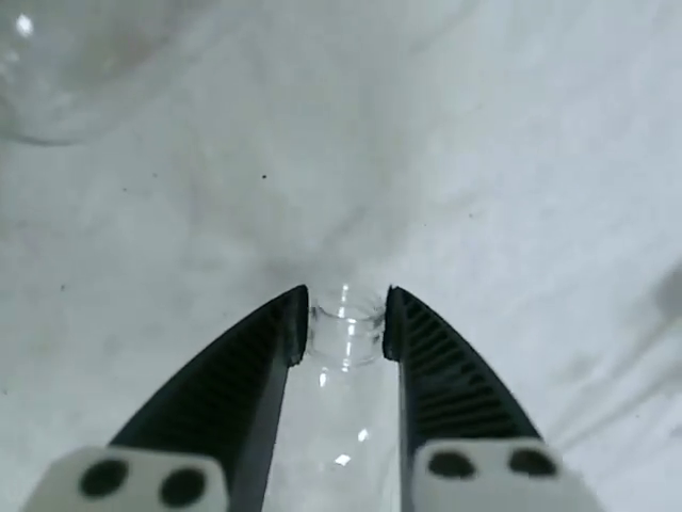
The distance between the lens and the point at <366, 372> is 0.172 metres.
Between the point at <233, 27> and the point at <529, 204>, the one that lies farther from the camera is the point at <529, 204>.
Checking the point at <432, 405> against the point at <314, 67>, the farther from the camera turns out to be the point at <314, 67>.
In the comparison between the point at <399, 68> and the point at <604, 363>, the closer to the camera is the point at <399, 68>.
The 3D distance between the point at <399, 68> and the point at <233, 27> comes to 0.044 metres.
